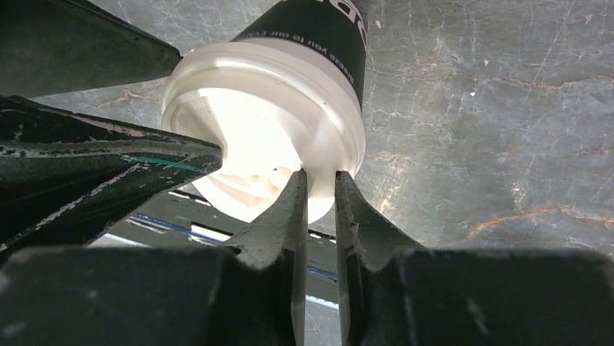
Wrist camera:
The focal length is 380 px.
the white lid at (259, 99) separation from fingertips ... 41 mm
